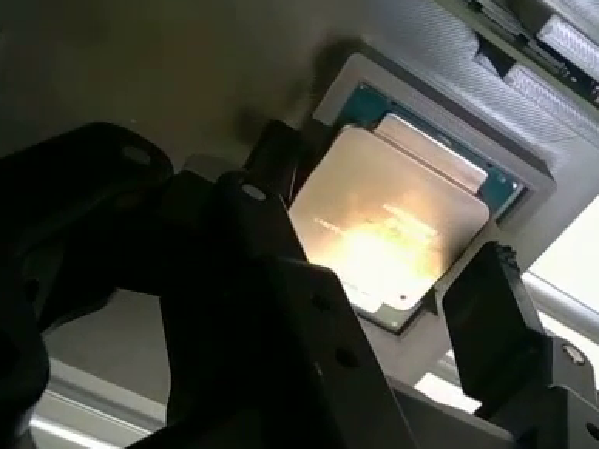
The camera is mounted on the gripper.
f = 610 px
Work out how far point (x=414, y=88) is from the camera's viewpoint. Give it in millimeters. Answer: 132
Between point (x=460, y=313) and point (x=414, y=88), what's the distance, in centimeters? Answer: 5.3
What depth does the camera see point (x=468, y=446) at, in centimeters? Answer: 8.3
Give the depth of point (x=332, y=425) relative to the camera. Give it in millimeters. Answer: 67
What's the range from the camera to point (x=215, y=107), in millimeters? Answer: 149
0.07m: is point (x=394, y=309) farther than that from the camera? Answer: yes
